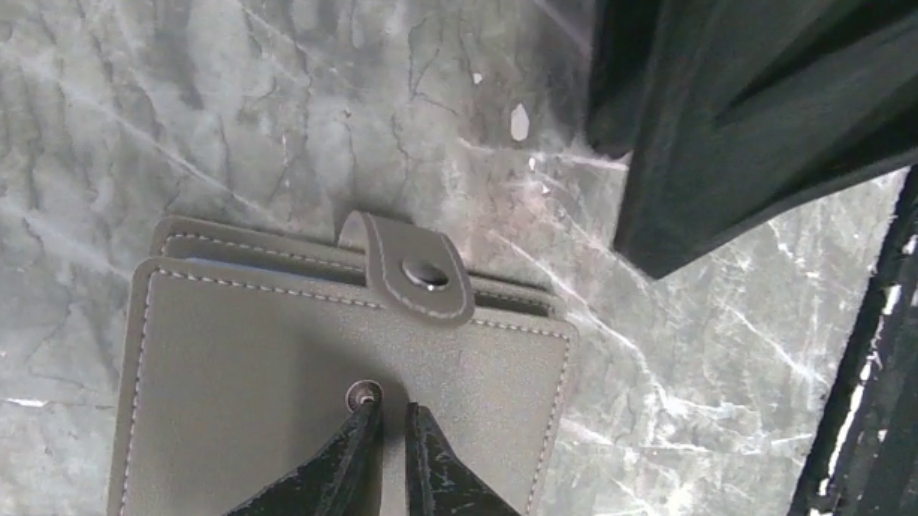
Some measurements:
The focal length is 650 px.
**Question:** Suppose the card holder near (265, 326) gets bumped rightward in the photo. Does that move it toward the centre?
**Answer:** Yes.

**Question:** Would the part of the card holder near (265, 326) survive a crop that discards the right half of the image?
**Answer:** Yes.

